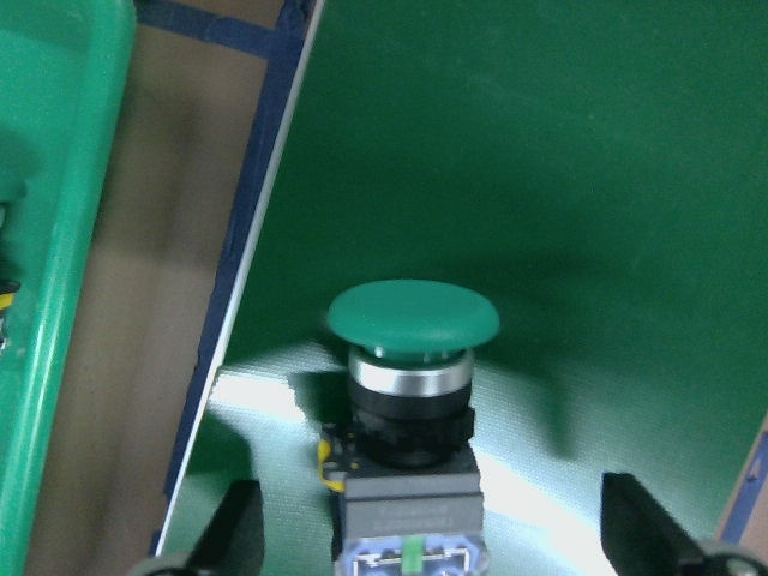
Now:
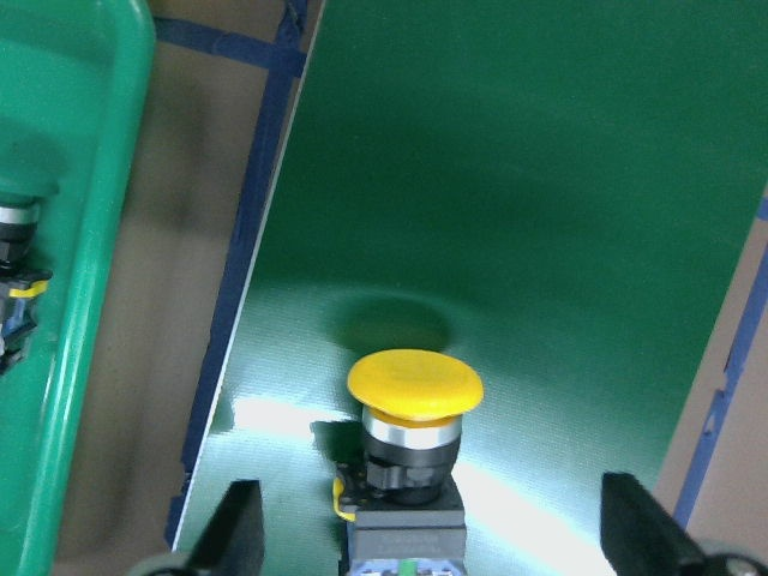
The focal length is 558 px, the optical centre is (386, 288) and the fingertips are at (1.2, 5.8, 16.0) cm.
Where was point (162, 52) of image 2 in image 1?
[147, 37]
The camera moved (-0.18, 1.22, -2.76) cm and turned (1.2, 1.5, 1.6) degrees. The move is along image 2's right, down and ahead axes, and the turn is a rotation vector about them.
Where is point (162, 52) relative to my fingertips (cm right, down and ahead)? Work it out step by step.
Match in image 1: (147, 37)
Lens distortion: small
Without the rotation = (147, 37) rotated by (-1.2, -1.5, -1.6) degrees = (125, 55)
Parallax in x = 125 - 162 = -37 px
Pixels from centre = 125 - 386 = -261 px
Depth = (focal length · move right - pixels from centre · move ahead) / parallax = (558 · (-0.18) - (-261) · (-2.76)) / (-37) = (-100.44 - 720.36) / (-37) = -820.8 / (-37) = 22.2 cm
Right of the camera = (x - centre x) · depth / focal length = (162 - 386) · 22.2 / 558 = -8.9 cm
Down from the camera = (y - centre y) · depth / focal length = (52 - 288) · 22.2 / 558 = -9.4 cm
Offset = (right, down, depth) - fingertips = (-8.9, -9.4, 22.2) - (1.2, 5.8, 16.0) = (-10.1, -15.2, 6.2) cm
Between the fingers? no
